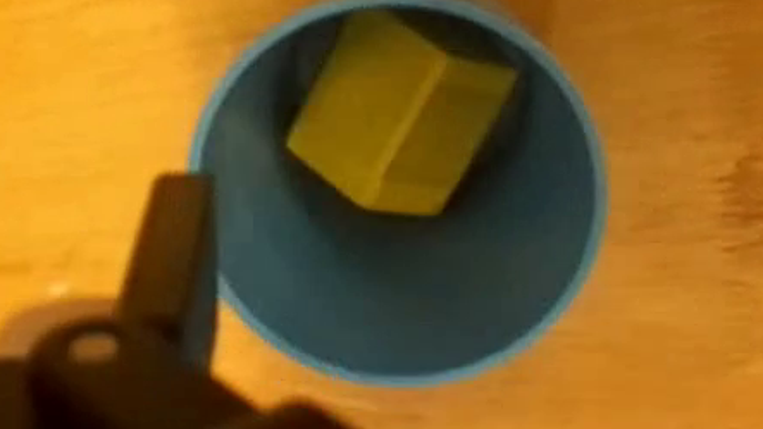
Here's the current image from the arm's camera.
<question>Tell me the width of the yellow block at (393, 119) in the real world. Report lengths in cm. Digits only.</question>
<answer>4.1</answer>
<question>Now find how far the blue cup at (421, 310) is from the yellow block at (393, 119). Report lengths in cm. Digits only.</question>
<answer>4.4</answer>
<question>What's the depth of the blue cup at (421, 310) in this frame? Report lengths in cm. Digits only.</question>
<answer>27.0</answer>
